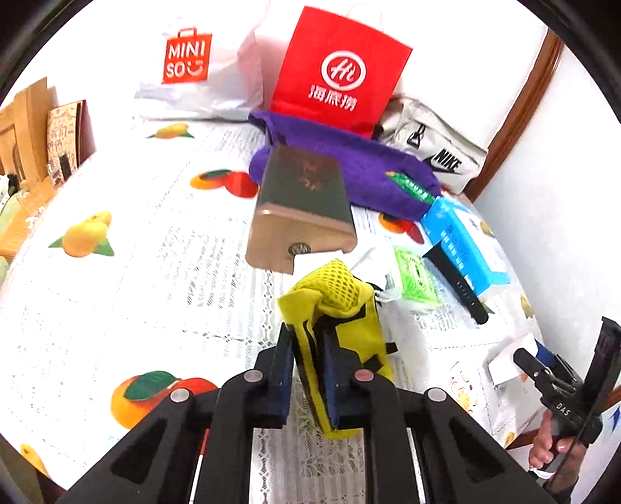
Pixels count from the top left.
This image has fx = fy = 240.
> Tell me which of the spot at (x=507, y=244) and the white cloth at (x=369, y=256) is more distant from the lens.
The spot at (x=507, y=244).
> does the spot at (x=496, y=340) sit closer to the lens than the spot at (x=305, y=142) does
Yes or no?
Yes.
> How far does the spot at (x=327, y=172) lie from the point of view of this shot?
21.4 cm.
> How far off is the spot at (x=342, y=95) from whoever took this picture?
37.3 cm.
